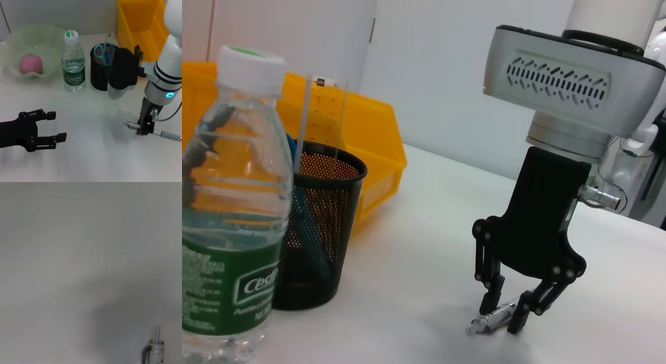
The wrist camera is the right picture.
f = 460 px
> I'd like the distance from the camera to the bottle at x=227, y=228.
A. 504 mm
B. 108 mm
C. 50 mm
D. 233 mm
D. 233 mm
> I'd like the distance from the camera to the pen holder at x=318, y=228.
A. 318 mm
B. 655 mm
A. 318 mm
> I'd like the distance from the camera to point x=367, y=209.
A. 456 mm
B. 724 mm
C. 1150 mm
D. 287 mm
A. 456 mm
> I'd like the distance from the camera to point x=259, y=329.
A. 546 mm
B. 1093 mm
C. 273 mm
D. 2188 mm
C. 273 mm
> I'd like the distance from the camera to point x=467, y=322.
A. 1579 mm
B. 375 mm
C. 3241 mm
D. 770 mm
B. 375 mm
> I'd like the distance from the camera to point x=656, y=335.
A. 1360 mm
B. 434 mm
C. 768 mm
B. 434 mm
